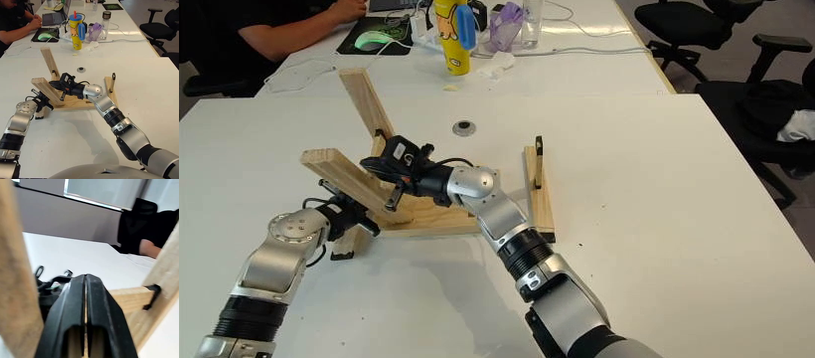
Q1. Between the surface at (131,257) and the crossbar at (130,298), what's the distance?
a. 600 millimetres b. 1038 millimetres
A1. a. 600 millimetres

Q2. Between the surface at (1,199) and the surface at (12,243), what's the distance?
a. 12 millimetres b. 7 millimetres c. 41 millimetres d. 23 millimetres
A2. d. 23 millimetres

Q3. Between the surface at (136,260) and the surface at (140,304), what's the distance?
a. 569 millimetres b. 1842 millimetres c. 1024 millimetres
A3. a. 569 millimetres

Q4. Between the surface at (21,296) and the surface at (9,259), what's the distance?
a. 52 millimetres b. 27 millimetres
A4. b. 27 millimetres

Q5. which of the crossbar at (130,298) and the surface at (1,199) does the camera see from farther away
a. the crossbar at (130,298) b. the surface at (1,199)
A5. a. the crossbar at (130,298)

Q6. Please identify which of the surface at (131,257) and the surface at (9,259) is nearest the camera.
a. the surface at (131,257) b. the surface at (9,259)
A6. b. the surface at (9,259)

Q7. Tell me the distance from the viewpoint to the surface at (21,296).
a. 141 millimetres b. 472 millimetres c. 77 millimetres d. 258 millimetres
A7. c. 77 millimetres

